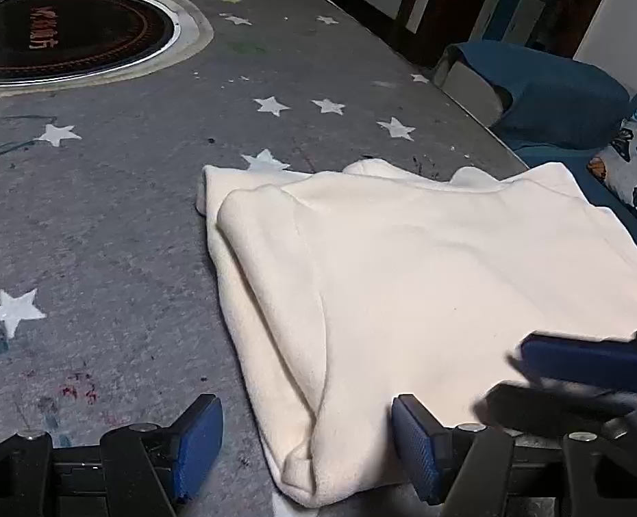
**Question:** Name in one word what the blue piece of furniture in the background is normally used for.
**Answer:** Sitting

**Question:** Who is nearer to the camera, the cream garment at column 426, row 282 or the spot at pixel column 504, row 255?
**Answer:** the cream garment at column 426, row 282

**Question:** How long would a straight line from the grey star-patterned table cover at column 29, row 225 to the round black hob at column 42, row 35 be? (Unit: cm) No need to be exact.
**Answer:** 25 centimeters

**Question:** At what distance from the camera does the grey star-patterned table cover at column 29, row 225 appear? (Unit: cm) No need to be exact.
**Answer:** 20 centimeters

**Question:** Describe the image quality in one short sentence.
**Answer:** The image is somewhat soft and grainy, with a dim background.

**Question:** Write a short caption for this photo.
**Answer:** Folded cream fabric beside robot grippers

